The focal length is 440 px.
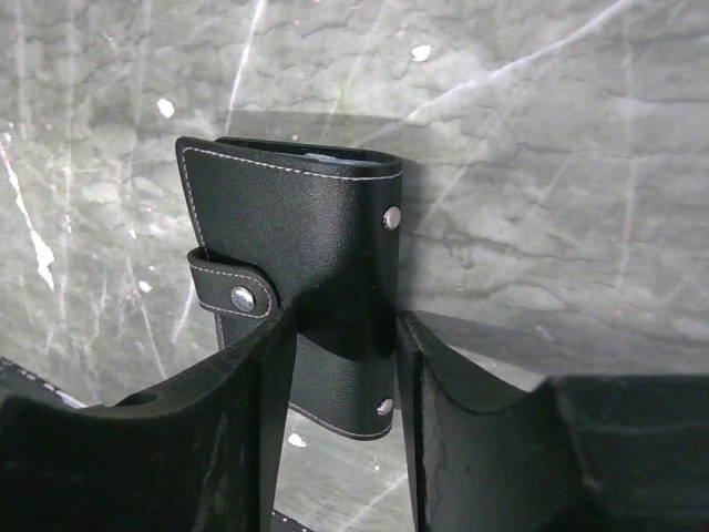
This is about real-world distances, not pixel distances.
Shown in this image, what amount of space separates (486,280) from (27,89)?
0.207 metres

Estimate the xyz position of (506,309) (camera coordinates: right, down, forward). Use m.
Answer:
(0.044, 0.014, 0.134)

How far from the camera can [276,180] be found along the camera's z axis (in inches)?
4.83

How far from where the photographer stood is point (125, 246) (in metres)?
0.206

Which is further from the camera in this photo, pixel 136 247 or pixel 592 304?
pixel 136 247

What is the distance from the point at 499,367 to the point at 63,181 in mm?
209

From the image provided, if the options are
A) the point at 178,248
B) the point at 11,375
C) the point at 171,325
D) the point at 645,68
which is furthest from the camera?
the point at 11,375

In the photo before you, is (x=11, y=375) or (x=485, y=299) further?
(x=11, y=375)

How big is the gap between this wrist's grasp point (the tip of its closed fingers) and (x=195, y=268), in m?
0.059

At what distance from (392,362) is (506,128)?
66 millimetres

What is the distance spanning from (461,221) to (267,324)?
63 millimetres

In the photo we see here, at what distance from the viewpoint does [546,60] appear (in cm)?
10.1

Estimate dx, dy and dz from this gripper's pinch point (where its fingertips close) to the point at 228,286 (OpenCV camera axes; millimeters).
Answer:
(-43, -9, 2)

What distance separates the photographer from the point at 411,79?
11.6cm

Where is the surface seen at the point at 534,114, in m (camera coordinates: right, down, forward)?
(0.042, -0.037, 0.107)

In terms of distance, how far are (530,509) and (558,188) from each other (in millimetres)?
99

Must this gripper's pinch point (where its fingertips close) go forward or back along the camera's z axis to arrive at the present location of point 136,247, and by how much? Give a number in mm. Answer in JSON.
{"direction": "forward", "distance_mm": 53}

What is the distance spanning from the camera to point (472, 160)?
0.118 metres

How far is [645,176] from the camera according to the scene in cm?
10.3

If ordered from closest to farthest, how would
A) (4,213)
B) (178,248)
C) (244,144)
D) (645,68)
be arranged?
(645,68), (244,144), (178,248), (4,213)

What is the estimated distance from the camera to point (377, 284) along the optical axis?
12.8 cm

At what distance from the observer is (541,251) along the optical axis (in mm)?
121

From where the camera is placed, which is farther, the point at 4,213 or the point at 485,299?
the point at 4,213

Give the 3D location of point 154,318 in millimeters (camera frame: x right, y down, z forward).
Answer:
(-107, 29, 222)

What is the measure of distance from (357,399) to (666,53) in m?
0.126

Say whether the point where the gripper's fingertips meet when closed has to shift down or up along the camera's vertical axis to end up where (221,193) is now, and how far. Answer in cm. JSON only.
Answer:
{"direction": "up", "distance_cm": 3.9}

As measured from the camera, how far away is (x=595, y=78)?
3.87 inches
